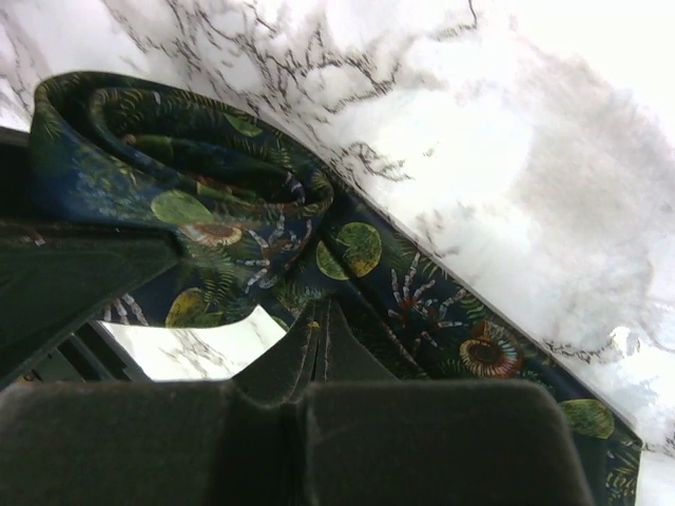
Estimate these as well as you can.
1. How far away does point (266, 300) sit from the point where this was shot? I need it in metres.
0.176 metres
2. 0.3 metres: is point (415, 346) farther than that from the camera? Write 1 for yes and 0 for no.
0
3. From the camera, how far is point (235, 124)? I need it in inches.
5.1 inches
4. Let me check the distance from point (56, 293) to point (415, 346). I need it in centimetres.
10.9 centimetres
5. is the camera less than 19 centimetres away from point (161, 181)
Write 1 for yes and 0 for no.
1
